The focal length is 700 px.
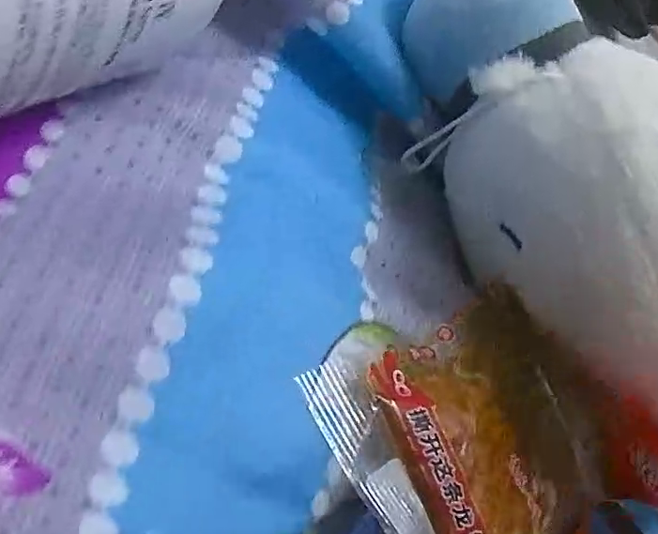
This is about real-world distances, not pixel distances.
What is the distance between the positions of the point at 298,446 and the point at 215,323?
3.3cm

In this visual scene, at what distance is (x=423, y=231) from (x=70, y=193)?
12.1 centimetres

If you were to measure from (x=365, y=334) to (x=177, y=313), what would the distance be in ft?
0.189

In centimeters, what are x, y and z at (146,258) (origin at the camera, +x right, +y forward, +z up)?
(-4.0, 15.2, 0.3)

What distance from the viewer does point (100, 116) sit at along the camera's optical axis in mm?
163

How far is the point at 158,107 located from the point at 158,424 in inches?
3.31

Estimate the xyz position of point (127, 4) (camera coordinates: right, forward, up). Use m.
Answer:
(-0.043, 0.135, 0.054)

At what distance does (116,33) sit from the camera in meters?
0.138

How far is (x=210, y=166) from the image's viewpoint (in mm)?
180

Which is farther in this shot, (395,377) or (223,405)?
(395,377)

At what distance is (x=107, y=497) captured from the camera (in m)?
0.118

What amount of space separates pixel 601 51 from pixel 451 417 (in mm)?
125

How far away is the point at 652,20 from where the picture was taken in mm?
638

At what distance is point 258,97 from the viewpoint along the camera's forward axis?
0.207 meters

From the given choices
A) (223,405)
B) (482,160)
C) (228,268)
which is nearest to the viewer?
(223,405)

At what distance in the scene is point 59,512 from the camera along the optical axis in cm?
11.0

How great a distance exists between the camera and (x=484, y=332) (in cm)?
21.4

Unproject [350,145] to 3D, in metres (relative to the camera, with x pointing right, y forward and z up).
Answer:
(0.006, 0.228, 0.039)

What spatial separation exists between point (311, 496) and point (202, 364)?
0.122ft

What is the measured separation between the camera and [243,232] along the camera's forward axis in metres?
0.176

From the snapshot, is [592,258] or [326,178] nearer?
[592,258]

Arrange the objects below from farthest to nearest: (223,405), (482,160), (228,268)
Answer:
(482,160) → (228,268) → (223,405)
